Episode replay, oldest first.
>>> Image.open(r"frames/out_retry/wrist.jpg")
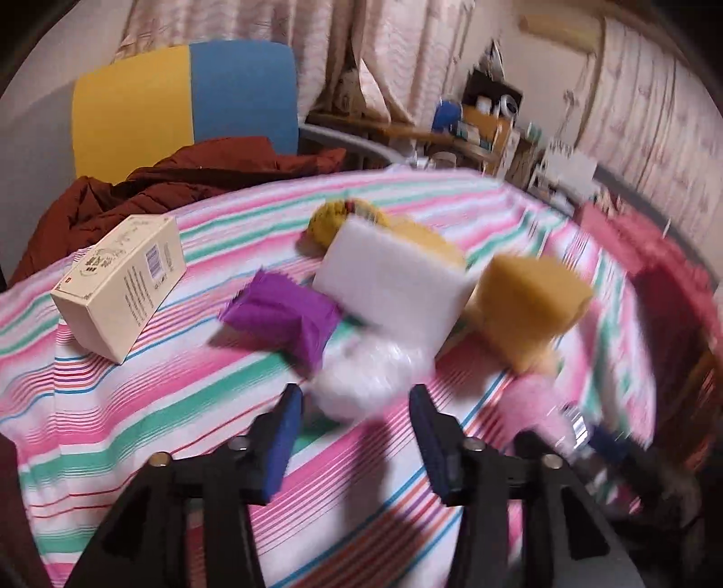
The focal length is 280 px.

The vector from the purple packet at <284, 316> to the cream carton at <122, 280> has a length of 10.2 centimetres.
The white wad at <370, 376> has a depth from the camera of 11.7 centimetres.
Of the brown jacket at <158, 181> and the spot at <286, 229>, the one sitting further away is the brown jacket at <158, 181>.
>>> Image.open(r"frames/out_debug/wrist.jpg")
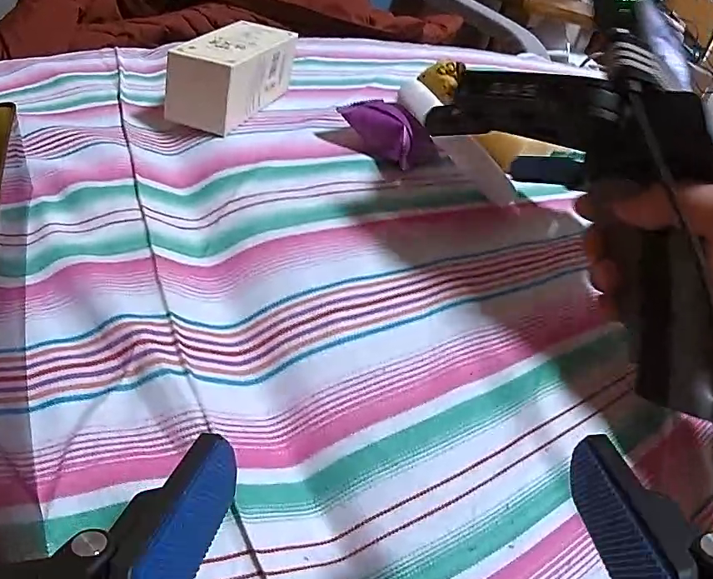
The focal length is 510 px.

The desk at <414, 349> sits 21.8 centimetres from the camera.
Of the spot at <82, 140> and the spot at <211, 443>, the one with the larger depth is the spot at <82, 140>.
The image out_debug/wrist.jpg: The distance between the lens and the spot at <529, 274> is 27.4 centimetres.
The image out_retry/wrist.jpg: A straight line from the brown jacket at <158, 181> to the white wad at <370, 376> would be 45.2 centimetres long.
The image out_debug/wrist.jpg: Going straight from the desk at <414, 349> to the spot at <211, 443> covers 12.4 centimetres.
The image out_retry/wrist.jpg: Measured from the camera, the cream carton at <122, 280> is 11.7 centimetres away.
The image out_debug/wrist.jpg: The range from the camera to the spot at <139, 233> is 23.7 centimetres.
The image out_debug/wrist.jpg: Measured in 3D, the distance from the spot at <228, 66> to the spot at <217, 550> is 25.9 centimetres.
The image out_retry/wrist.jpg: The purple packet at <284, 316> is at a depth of 13.9 centimetres.
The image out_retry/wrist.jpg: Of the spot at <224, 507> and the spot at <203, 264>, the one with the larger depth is the spot at <203, 264>.
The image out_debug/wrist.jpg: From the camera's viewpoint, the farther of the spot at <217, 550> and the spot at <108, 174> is the spot at <108, 174>.
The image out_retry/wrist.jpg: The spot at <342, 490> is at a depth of 10.7 centimetres.
